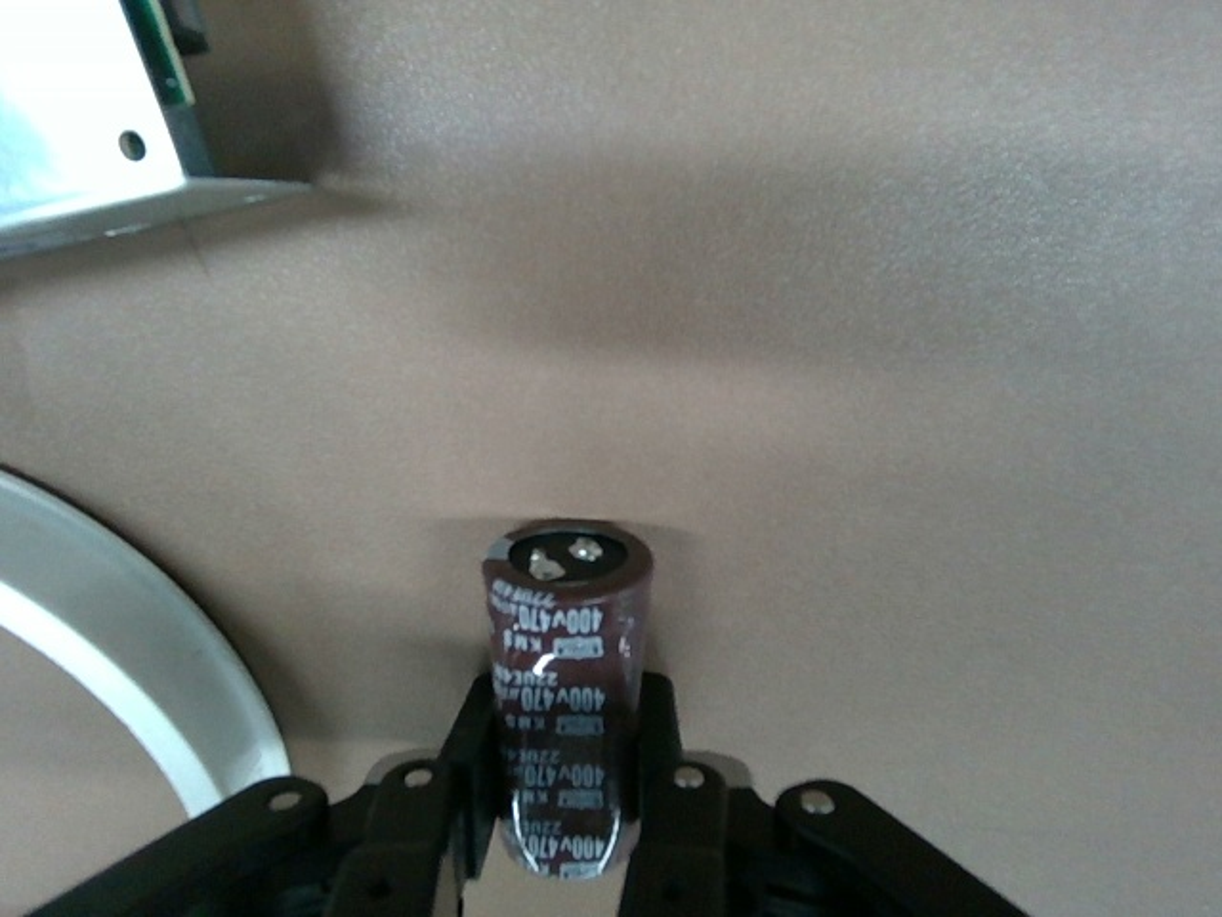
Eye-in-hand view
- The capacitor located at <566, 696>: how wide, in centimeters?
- approx. 2.5cm
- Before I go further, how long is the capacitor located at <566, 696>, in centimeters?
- approx. 6.5cm
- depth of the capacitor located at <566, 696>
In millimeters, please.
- approx. 124mm
